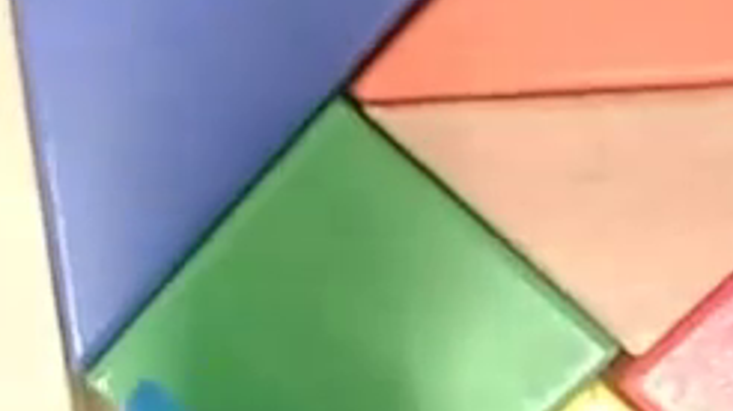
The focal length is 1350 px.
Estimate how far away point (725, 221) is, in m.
0.127
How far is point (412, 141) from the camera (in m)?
0.125
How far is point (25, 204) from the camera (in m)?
0.129
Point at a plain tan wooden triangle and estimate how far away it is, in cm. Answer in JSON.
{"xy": [668, 189], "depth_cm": 12.6}
